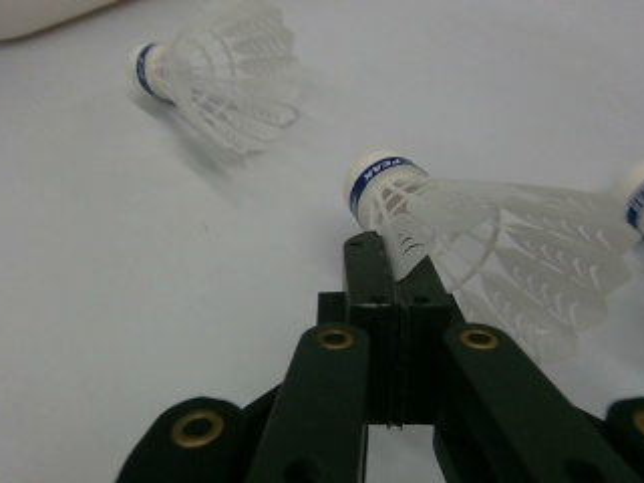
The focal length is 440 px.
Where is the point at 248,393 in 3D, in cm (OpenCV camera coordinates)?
(-2.2, 4.6, 13.5)

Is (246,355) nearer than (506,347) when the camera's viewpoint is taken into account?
No

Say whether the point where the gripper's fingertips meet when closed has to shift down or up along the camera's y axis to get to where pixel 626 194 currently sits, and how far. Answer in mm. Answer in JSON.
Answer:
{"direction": "up", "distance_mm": 24}

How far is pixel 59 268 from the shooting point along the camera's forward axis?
164 millimetres

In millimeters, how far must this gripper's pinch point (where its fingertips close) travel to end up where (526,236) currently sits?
38

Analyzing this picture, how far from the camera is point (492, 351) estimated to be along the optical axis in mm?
66

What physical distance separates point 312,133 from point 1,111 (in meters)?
0.155

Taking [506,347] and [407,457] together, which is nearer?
[506,347]

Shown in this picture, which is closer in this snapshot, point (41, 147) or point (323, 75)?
point (41, 147)

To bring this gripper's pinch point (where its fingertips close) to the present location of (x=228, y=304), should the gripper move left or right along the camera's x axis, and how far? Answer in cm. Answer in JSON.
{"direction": "left", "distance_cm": 4.6}

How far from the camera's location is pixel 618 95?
219mm

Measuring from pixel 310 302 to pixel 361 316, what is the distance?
0.076 m

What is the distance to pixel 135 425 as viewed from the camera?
0.427 feet

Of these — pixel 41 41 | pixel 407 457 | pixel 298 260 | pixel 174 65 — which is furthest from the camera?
pixel 41 41

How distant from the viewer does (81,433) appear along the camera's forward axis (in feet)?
0.424

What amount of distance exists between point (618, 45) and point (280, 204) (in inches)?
8.92

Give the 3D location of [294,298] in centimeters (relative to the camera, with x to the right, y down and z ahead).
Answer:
(-0.9, 2.0, 15.4)

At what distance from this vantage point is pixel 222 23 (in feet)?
0.631

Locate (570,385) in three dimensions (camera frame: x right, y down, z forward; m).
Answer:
(0.071, 0.041, 0.121)

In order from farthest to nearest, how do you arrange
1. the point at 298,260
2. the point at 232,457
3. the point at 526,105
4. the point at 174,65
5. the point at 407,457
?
1. the point at 526,105
2. the point at 174,65
3. the point at 298,260
4. the point at 407,457
5. the point at 232,457

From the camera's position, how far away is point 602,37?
0.835 feet

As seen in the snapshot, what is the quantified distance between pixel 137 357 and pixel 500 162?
6.48 inches

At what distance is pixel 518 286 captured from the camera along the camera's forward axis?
0.112m

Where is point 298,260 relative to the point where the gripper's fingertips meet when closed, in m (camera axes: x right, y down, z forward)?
(-0.022, 0.001, 0.052)

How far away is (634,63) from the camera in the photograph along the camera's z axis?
23.6 centimetres

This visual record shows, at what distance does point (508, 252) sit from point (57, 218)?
169 mm

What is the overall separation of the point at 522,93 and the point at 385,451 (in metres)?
0.189
